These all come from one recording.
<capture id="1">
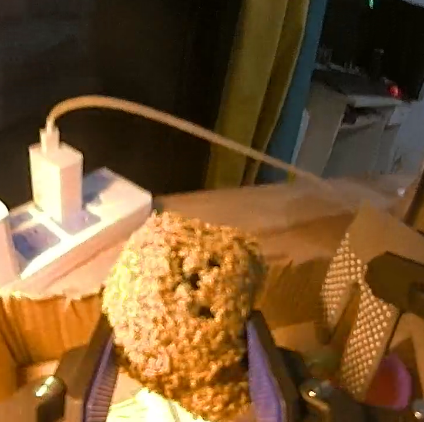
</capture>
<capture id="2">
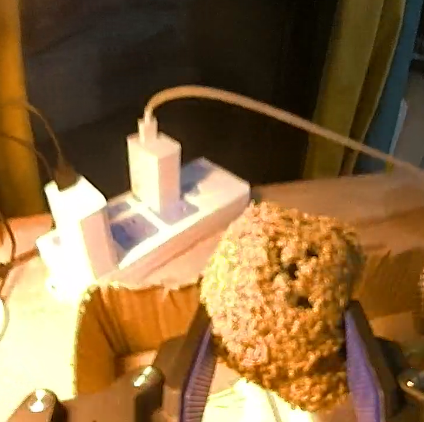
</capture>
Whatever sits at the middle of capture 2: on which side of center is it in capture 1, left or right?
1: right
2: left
2: left
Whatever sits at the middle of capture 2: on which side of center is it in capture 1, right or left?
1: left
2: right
1: left
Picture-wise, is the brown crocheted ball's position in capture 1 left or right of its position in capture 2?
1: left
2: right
1: left
